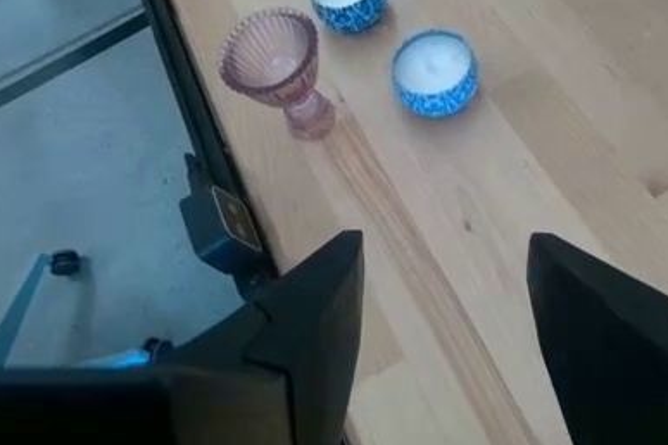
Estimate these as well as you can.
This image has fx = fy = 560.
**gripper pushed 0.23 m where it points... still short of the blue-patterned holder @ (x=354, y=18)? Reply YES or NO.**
YES

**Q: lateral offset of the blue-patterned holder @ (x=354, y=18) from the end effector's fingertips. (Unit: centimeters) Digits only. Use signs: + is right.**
-4.7

